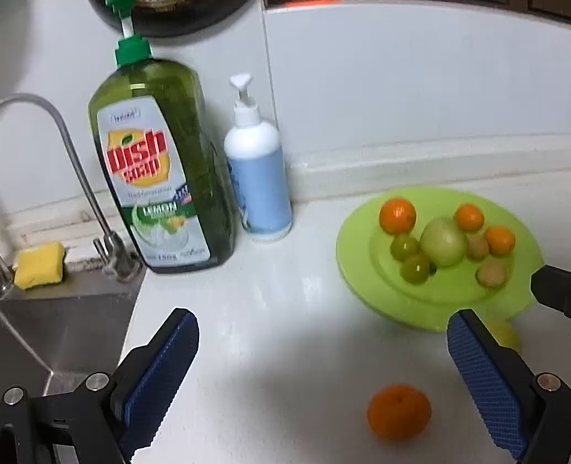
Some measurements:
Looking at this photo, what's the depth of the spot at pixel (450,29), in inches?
About 12.9 inches from the camera.
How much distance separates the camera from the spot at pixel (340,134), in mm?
It's 415 millimeters away.
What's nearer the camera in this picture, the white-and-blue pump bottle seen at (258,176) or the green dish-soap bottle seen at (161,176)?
the green dish-soap bottle
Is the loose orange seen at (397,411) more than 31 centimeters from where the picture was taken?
No.
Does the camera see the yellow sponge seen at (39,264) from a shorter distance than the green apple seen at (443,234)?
No.
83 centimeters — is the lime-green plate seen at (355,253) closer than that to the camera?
Yes.
